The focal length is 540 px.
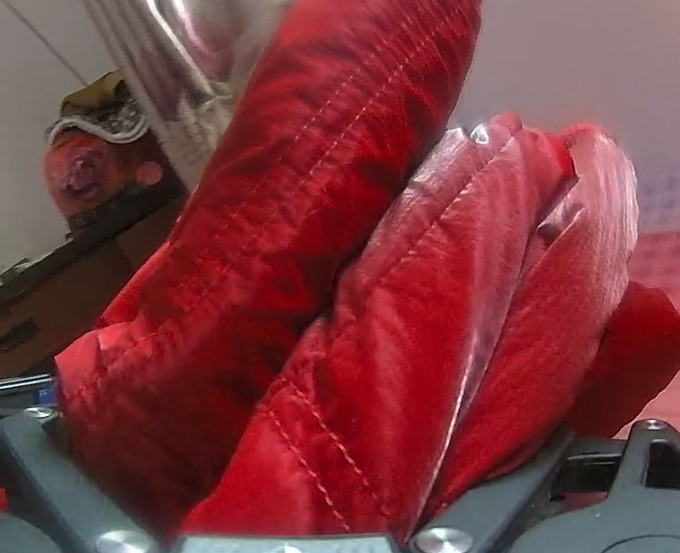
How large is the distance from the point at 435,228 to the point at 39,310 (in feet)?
3.667

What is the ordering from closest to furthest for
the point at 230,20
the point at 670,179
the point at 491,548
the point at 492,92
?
the point at 491,548 → the point at 670,179 → the point at 492,92 → the point at 230,20

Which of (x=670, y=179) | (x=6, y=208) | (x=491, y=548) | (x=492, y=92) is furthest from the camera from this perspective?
(x=6, y=208)

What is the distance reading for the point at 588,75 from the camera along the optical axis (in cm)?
48.2

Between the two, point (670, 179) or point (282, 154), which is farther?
point (670, 179)

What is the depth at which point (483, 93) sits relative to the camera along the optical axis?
60.9 centimetres

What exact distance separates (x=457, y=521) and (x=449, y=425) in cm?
1.4

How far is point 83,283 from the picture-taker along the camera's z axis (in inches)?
42.22

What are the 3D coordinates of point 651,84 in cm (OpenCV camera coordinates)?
(29.7, -17.5, 42.8)

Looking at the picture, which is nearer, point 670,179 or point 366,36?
point 366,36

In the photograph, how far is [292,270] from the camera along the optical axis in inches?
3.09

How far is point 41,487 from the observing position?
6.2cm

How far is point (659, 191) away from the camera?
0.480 meters

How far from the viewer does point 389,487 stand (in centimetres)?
6.8

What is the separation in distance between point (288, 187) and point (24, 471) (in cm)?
5.7

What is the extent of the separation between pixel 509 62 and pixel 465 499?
58.0 centimetres

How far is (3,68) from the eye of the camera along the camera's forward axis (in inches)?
52.23

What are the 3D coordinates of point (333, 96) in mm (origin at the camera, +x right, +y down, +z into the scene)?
(-1, -27, 78)

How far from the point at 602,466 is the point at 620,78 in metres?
0.490

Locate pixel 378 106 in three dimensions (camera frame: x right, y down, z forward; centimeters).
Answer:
(0.6, -2.5, 7.8)

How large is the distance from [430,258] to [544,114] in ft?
1.814

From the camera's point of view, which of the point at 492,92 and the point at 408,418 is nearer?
the point at 408,418

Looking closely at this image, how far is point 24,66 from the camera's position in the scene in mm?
1349
